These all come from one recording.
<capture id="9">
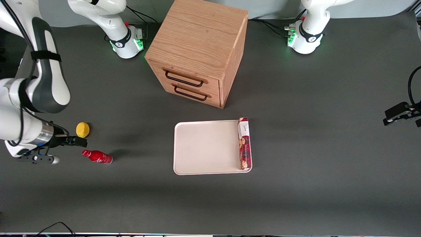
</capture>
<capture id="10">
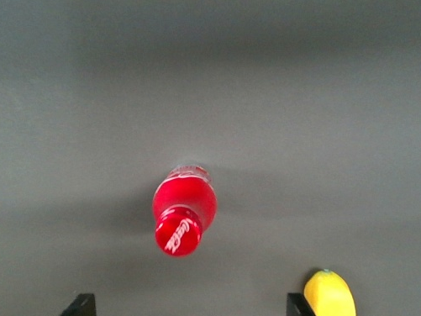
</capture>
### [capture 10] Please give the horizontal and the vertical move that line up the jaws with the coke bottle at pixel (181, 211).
6mm to the left, 33mm up

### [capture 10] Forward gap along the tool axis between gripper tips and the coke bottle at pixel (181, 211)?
approx. 48mm

